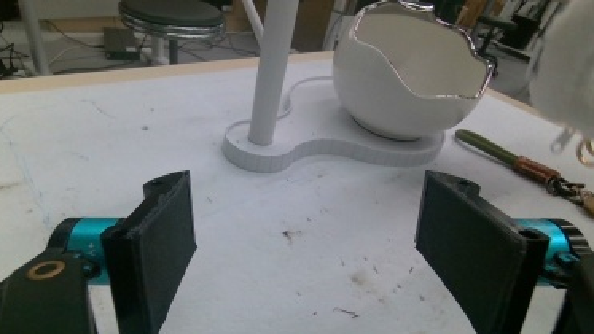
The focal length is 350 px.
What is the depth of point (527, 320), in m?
0.204
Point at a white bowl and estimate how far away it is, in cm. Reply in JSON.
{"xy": [413, 75], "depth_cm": 34.1}
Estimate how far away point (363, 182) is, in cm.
28.6
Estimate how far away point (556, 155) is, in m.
0.404
